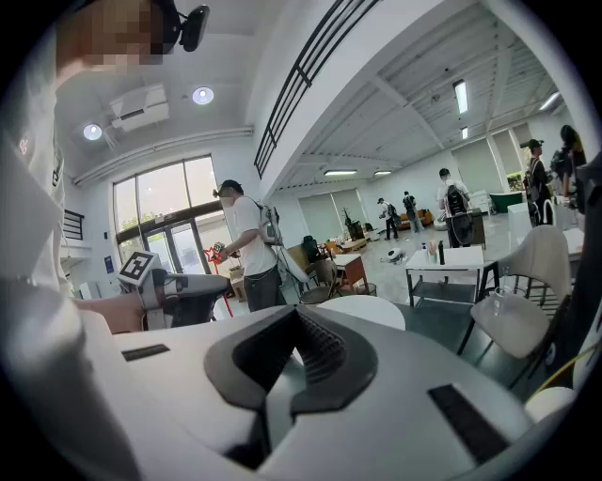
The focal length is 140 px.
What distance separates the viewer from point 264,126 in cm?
319.3

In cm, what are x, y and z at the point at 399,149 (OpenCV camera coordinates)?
(301.5, -264.0, 341.8)

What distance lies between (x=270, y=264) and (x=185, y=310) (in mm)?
1067

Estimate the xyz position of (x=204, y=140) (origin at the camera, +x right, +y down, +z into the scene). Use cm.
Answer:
(-311.8, -312.1, 357.3)

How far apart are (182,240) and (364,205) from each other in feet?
22.91

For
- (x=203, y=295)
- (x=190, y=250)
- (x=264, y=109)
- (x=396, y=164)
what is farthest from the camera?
(x=396, y=164)

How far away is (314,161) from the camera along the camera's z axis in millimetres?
2861

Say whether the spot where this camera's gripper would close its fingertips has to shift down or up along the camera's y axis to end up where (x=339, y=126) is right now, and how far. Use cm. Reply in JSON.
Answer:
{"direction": "up", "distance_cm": 197.9}

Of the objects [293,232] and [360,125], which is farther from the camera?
[293,232]

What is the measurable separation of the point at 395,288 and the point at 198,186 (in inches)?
224.46

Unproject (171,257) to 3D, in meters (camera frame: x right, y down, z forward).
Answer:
(-3.827, 0.648, 3.340)

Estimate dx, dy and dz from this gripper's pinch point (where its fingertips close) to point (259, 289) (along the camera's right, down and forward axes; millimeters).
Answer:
(-363, 428, 1091)

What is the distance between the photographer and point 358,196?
20.113 ft

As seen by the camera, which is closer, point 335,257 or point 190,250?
point 335,257

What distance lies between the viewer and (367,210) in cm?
586.2

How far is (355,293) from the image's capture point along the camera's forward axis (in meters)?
2.03

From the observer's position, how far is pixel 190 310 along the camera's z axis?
18.6cm

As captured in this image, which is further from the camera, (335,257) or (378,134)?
(378,134)

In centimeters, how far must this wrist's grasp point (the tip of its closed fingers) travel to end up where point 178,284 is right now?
20.6

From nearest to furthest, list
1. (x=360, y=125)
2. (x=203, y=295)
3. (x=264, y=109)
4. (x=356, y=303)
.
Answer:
(x=203, y=295), (x=356, y=303), (x=360, y=125), (x=264, y=109)

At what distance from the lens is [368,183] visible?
565.2 cm

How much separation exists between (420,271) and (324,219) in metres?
4.44

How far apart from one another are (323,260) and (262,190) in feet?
10.35

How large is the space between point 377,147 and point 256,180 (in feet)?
12.33

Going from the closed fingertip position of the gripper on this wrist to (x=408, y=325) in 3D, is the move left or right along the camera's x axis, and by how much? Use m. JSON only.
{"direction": "right", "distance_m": 1.029}

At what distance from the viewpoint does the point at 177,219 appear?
3.41 m

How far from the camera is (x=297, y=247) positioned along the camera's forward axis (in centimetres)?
453.2
